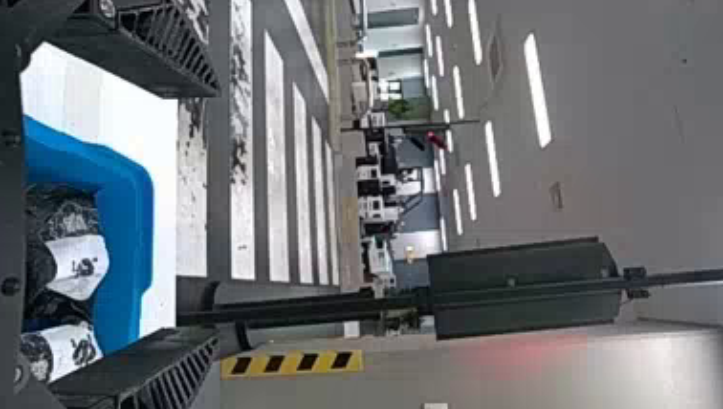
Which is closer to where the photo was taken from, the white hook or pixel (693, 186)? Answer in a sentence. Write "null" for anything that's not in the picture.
null
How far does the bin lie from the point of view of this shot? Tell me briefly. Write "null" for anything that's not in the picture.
Looks like 41 centimeters.
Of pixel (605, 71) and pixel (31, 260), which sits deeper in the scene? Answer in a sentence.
Pixel (605, 71) is the more distant one.
